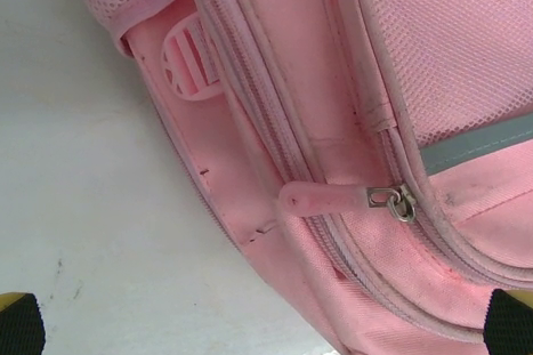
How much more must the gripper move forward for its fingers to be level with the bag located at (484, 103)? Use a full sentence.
Measured along the approach axis, the fingertips are short of the bag located at (484, 103) by 8.3 centimeters.
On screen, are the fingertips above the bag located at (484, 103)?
No.
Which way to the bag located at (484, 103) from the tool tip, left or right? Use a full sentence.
Aligning the TCP with the bag located at (484, 103) requires a shift to the right.
